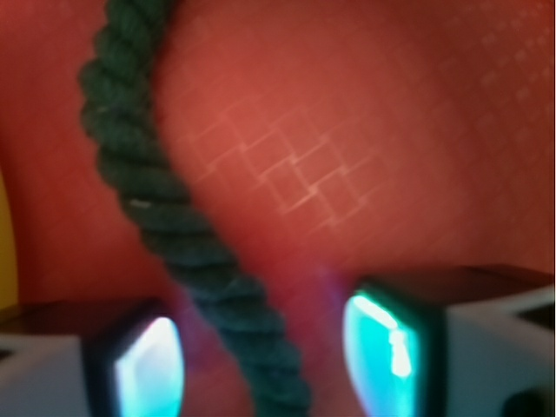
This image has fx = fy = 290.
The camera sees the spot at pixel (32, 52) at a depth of 7.0 cm.
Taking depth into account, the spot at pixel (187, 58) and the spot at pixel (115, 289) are 6.2 cm apart.
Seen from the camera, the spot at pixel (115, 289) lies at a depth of 7.3 cm.
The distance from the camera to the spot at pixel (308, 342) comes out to 7.4 cm.
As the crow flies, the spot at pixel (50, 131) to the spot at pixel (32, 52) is 2.4 cm.
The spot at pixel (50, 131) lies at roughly 7.1 cm from the camera.
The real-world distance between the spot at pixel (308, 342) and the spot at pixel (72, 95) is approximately 8.9 cm.
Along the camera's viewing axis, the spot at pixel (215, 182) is 7.2 cm out.
